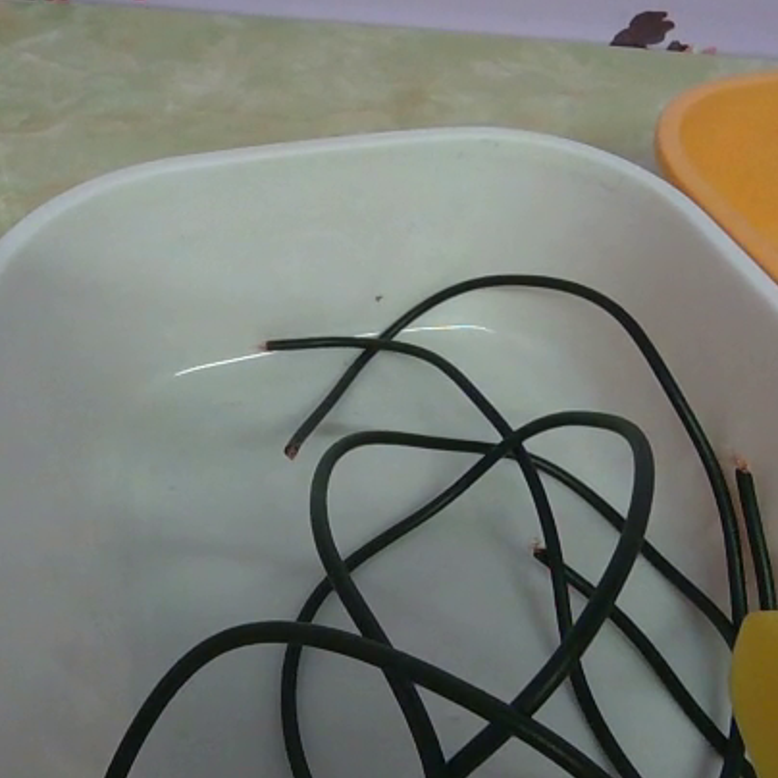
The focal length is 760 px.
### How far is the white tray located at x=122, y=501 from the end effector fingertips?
approx 4.1 in

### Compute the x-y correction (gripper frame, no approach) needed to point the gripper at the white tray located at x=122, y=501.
left 2.2 in, down 1.8 in

